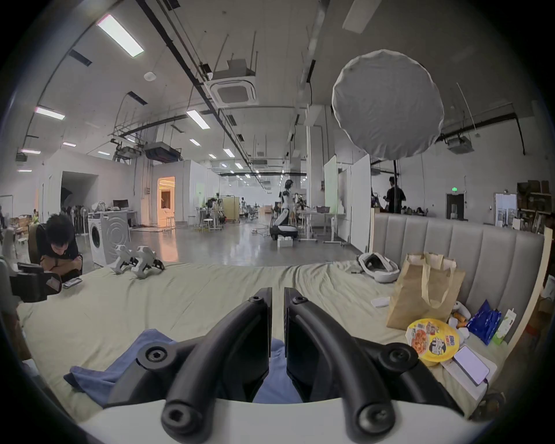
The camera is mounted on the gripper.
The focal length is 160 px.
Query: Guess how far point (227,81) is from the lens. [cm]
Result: 225.8
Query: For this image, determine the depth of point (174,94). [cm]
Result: 332.9
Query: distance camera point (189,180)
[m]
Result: 6.221
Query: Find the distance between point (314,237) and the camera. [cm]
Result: 437.2
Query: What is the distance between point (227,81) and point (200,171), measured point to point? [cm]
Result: 537.7
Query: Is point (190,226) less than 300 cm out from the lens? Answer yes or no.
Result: no
